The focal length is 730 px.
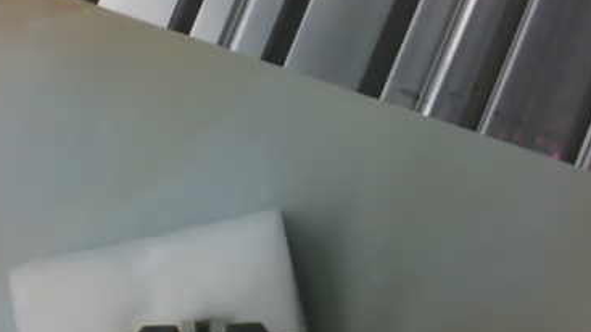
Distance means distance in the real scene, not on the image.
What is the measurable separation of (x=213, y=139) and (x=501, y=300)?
126 millimetres

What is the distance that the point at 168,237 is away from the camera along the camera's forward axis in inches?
10.69

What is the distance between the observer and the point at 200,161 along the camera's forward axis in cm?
28.6

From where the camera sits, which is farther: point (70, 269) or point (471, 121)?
point (471, 121)

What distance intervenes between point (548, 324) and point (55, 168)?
199 millimetres

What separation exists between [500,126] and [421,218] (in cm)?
4.7

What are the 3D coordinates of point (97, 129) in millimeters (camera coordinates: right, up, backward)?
(-79, 14, -284)

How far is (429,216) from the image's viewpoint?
289mm

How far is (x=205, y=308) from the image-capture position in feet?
0.825

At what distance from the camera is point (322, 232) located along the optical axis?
28.8 centimetres

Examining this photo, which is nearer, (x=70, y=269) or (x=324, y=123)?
(x=70, y=269)

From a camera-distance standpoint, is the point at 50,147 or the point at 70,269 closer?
the point at 70,269

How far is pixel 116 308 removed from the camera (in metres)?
0.251

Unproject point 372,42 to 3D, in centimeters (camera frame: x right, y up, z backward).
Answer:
(3.0, 4.9, -29.1)

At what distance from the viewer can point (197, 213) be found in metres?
0.285

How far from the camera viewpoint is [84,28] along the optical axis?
0.931 feet

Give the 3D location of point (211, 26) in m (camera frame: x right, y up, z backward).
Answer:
(-0.033, 0.056, -0.288)

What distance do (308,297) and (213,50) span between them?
0.104m

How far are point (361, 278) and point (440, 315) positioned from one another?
0.032 meters

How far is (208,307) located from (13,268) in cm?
8.8

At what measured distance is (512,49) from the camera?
29.3 cm
